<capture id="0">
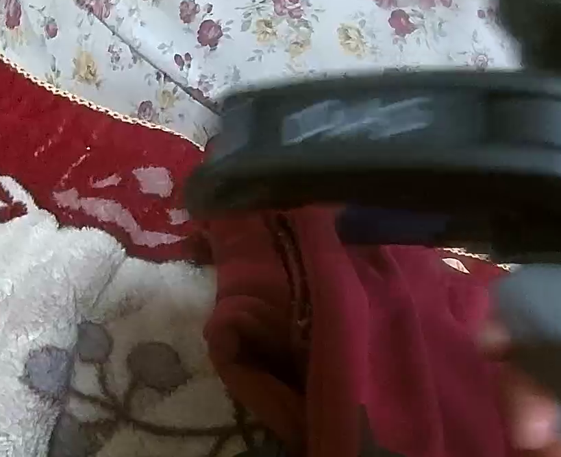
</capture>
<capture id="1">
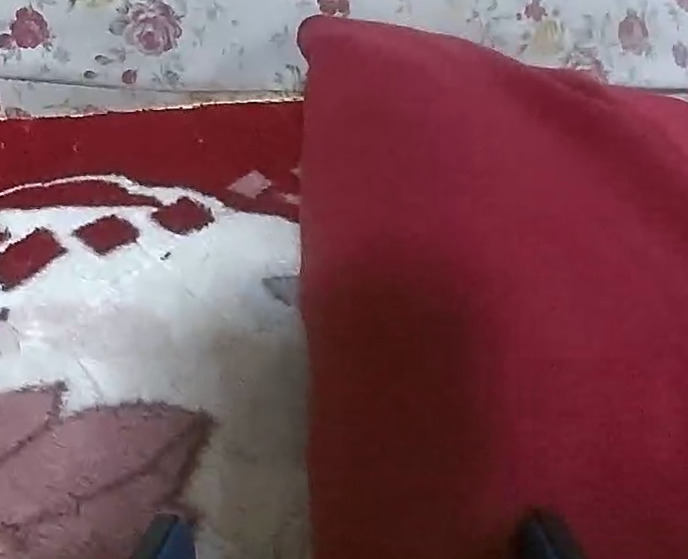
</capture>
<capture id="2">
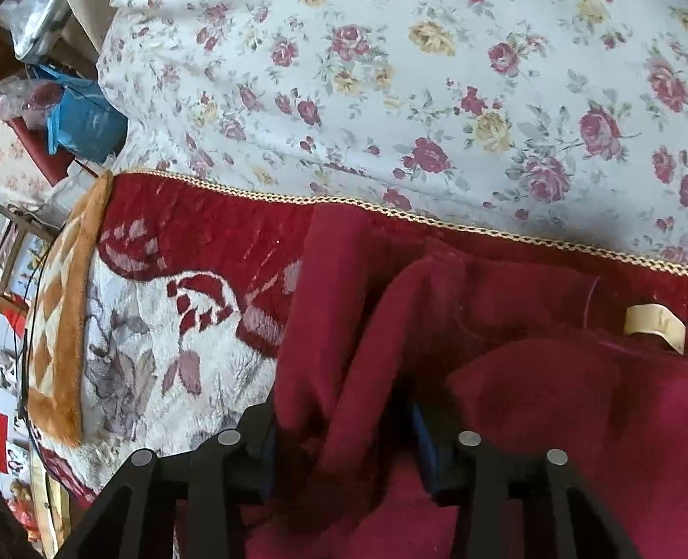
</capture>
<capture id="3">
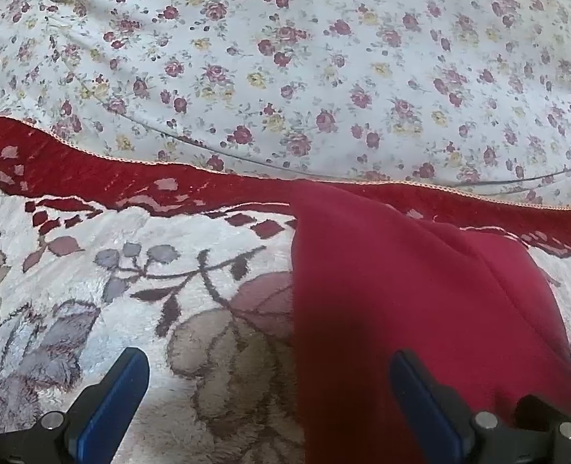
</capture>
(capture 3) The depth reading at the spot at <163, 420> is 6.0 in.
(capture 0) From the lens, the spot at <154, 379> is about 6.5 in away.
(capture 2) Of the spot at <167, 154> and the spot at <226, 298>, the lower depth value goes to the spot at <226, 298>.
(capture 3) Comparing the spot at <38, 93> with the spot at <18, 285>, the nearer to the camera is the spot at <18, 285>.
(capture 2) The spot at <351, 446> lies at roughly 3.2 in from the camera.
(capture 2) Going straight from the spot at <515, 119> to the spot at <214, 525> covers 8.1 in.
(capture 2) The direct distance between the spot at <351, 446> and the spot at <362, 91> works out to 7.9 in.
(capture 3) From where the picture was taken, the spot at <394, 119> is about 16.4 in away.
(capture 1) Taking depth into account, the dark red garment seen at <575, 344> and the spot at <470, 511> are 2.0 in apart.
